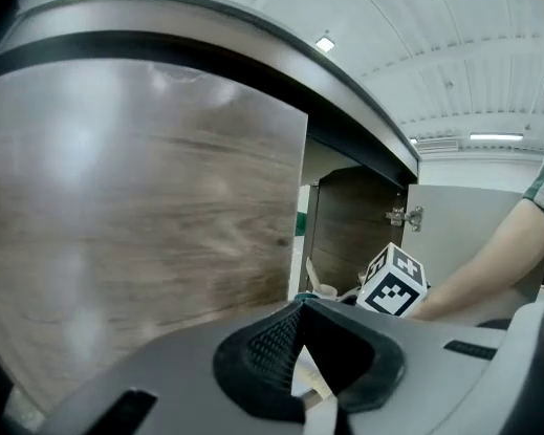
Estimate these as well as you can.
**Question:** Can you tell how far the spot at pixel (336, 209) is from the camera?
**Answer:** 0.58 meters

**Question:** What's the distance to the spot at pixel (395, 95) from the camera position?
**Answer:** 1.95 meters

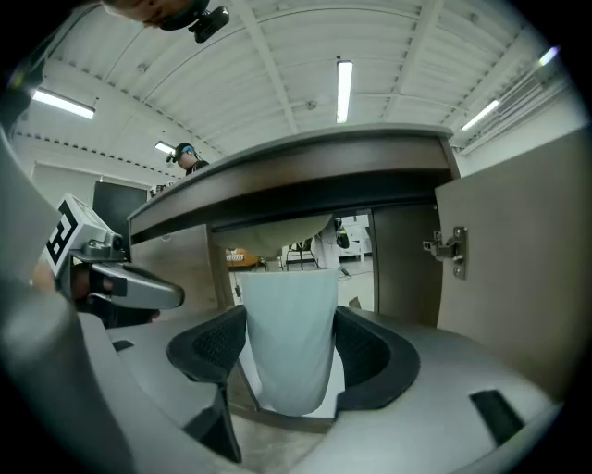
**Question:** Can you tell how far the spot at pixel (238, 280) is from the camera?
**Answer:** 2.29 meters

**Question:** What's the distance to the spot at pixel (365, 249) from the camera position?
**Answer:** 3.00 meters

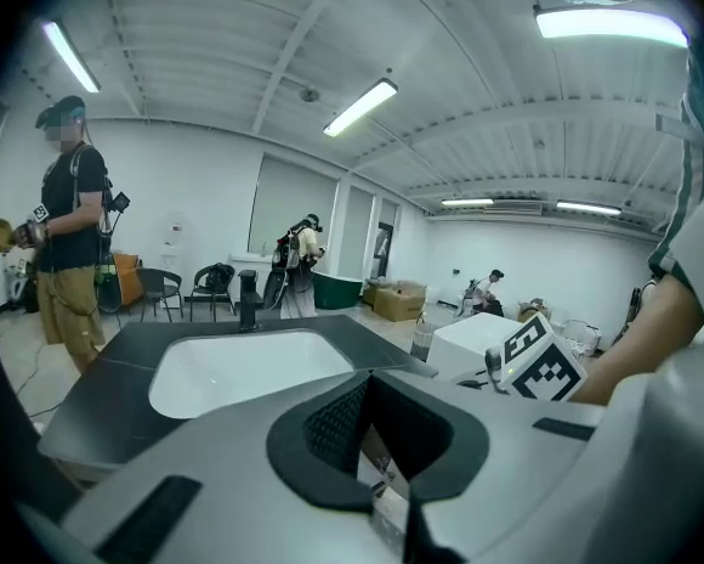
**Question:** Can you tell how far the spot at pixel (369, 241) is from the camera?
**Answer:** 4.27 meters

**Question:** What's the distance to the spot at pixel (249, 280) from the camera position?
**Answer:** 0.51 meters

